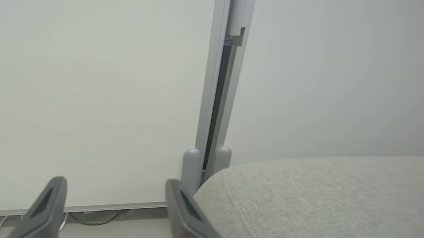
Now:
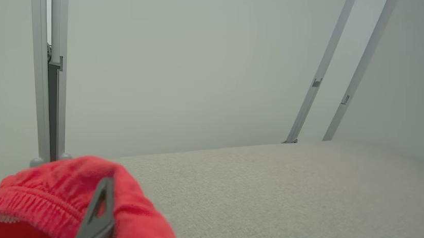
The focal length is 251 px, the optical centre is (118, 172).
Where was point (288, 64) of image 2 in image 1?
out of view
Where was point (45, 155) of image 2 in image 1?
[201, 146]
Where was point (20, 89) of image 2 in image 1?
[189, 71]
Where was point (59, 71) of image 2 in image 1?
[237, 47]
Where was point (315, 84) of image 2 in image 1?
out of view
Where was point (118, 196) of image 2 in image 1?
moved
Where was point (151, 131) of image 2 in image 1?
[338, 124]
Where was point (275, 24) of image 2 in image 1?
out of view
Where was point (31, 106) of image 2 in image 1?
[197, 90]
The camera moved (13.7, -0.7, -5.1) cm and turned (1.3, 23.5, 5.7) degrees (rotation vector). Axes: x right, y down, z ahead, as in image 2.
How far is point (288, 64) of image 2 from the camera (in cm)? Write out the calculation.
Match in image 1: out of view, so can't triangulate
Depth ~ 91.7 cm
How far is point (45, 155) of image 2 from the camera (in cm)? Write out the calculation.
Match in image 1: (201, 146)
Lens distortion: small
Corrected for the turn = (201, 146) rotated by (-1.3, -23.5, -5.7) degrees = (93, 150)
Shift in x = 93 - 45 = 48 px
Pixels from centre = 93 - 118 = -25 px
Depth = (focal length * move right - pixels from centre * move ahead) / shift = (251 * 13.7 - (-25) * (-5.1)) / 48 = (3438.7 - 127.5) / 48 = 3311.2 / 48 = 69.0 cm
